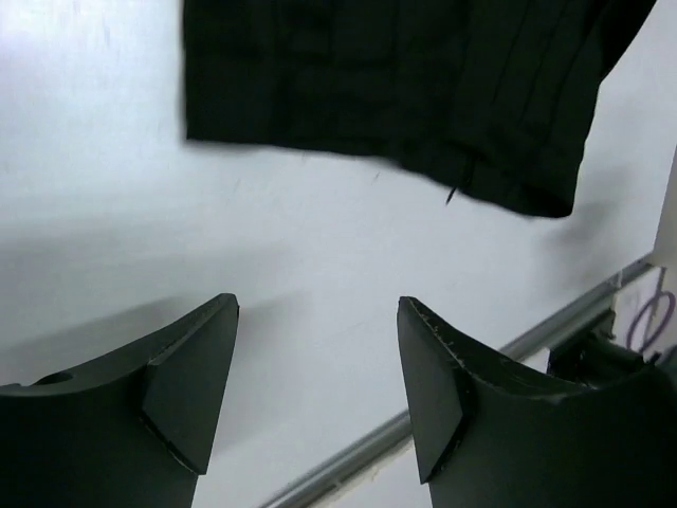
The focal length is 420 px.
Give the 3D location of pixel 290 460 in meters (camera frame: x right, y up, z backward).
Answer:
(-0.027, -0.128, -0.258)

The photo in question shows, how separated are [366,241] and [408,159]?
0.185 ft

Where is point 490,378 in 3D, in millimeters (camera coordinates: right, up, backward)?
(28, -22, -74)

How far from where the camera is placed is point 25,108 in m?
0.14

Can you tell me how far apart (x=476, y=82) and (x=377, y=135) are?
3.72 inches

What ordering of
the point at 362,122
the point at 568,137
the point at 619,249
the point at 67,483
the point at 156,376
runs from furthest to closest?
the point at 619,249, the point at 568,137, the point at 362,122, the point at 156,376, the point at 67,483

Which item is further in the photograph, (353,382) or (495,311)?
(495,311)

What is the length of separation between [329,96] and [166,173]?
8.7cm

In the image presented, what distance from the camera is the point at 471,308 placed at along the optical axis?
34.9cm

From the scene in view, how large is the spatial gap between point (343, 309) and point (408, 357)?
126 mm

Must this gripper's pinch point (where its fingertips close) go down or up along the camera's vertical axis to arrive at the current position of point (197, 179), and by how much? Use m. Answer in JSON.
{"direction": "up", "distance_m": 0.050}

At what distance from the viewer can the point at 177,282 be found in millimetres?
184

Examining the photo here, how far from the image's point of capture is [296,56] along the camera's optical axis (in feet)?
0.61

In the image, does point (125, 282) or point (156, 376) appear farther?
point (125, 282)

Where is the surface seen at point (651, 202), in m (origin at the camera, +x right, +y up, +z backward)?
(0.461, 0.078, -0.596)

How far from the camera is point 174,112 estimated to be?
0.17m

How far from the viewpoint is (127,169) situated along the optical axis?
160mm

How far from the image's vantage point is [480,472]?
0.224 feet

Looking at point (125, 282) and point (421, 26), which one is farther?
point (421, 26)

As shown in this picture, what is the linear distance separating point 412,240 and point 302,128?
0.12 m

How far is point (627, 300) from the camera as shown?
62.1 cm

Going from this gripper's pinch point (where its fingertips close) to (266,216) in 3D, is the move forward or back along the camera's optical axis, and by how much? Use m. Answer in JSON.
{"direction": "forward", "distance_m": 0.054}

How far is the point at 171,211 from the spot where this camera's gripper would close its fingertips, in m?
0.08

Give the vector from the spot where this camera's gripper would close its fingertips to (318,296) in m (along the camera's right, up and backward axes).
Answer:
(-0.003, -0.006, -0.090)

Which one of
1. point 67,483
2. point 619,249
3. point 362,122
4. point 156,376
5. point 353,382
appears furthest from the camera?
point 619,249

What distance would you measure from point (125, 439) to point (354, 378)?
0.713ft

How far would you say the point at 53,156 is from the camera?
144 mm
